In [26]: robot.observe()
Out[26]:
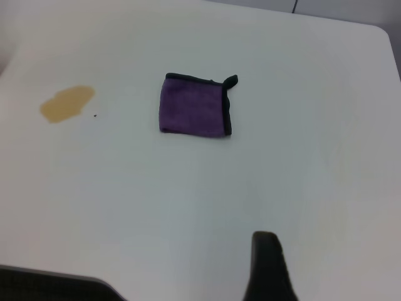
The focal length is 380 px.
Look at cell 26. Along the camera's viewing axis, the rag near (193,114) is 23.5 in out.
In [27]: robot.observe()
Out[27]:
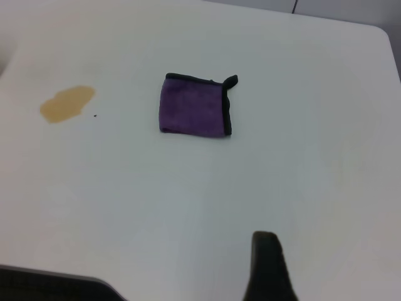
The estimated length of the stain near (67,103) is 3.5 in.
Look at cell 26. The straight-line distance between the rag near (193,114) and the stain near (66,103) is 7.9 in.
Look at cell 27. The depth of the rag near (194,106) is 23.9 in.
